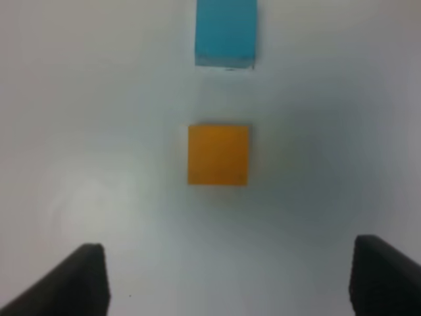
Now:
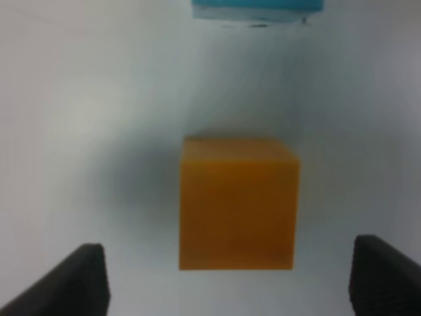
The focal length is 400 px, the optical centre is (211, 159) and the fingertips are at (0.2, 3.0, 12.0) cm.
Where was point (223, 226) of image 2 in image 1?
[210, 160]
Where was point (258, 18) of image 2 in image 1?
[228, 66]
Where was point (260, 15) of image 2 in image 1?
[230, 64]
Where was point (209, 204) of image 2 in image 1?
[203, 149]
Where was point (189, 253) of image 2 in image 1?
[193, 175]
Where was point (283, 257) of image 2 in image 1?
[242, 178]
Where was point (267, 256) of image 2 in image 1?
[233, 177]
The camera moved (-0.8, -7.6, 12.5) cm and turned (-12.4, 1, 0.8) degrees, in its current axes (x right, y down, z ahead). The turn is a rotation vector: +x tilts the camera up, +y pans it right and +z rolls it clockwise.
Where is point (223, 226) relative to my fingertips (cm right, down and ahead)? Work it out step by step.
In image 1: (210, 160)
Lens distortion: small
With the camera's turn undone = (210, 160) rotated by (12.4, -1, -0.8) degrees = (202, 72)
Parallax in y = 72 - 226 = -154 px
Pixels from centre = 72 - 159 = -87 px
Depth = (focal length * move down - pixels from centre * move ahead) / parallax = (400 * (-7.6) - (-87) * 12.5) / (-154) = (-3040 - (-1087.5)) / (-154) = -1952.5 / (-154) = 12.7 cm
Right of the camera = (x - centre x) * depth / focal length = (223 - 211) * 12.7 / 400 = 0.4 cm
Down from the camera = (y - centre y) * depth / focal length = (226 - 159) * 12.7 / 400 = 2.1 cm
From the fingertips = (right, down, depth) - fingertips = (0.4, 2.1, 12.7) - (0.2, 3.0, 12.0) = (0.2, -0.9, 0.7) cm
Would the fingertips close on that exact spot? maybe
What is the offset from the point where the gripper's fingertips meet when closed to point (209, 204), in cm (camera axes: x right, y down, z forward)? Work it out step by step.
In image 1: (203, 149)
Lens distortion: small
With the camera's turn undone = (203, 149) rotated by (12.4, -1, -0.8) degrees = (195, 61)
Parallax in y = 61 - 204 = -143 px
Pixels from centre = 61 - 159 = -98 px
Depth = (focal length * move down - pixels from centre * move ahead) / parallax = (400 * (-7.6) - (-98) * 12.5) / (-143) = (-3040 - (-1225)) / (-143) = -1815 / (-143) = 12.7 cm
Right of the camera = (x - centre x) * depth / focal length = (209 - 211) * 12.7 / 400 = -0.1 cm
Down from the camera = (y - centre y) * depth / focal length = (204 - 159) * 12.7 / 400 = 1.4 cm
From the fingertips = (right, down, depth) - fingertips = (-0.1, 1.4, 12.7) - (0.2, 3.0, 12.0) = (-0.3, -1.6, 0.7) cm
Would the fingertips close on that exact spot? maybe
